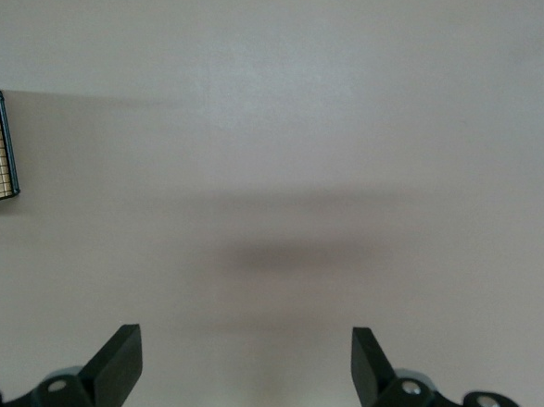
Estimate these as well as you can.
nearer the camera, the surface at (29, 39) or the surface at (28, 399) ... The surface at (28, 399)
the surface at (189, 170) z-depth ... 21.5 inches
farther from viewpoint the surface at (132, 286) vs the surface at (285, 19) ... The surface at (132, 286)
